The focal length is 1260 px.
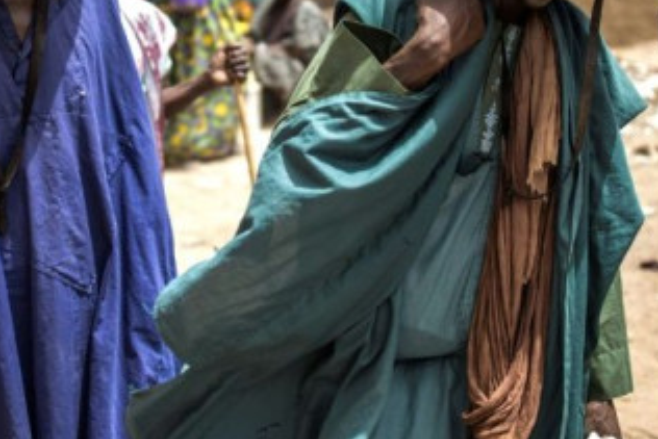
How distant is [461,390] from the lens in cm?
236

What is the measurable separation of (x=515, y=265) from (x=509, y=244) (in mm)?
40

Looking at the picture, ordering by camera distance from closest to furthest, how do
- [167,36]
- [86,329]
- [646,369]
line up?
[86,329] < [167,36] < [646,369]

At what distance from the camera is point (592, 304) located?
2.42 metres

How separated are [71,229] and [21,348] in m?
0.28

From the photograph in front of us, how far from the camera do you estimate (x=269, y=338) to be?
221cm

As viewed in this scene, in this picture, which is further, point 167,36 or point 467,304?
point 167,36

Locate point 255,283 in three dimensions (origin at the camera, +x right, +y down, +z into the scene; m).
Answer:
(-0.13, 0.11, 2.16)

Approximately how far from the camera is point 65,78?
9.20 feet

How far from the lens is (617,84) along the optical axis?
2.47 m

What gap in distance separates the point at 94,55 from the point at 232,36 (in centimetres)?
614

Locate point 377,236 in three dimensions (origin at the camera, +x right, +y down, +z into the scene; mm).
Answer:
(86, 29, 2240)

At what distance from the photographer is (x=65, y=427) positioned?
278 centimetres

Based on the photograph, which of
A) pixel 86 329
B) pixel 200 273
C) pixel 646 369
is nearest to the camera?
pixel 200 273

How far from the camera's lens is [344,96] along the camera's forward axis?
2182 mm

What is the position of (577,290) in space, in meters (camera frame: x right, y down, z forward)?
(0.46, 0.13, 2.36)

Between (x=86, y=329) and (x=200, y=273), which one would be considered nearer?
(x=200, y=273)

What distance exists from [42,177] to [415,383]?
96 cm

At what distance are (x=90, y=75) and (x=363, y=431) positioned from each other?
3.57 ft

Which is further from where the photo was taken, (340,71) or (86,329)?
(86,329)

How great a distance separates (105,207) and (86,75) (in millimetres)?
301

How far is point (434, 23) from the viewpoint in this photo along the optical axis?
220 cm

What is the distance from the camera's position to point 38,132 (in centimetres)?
276
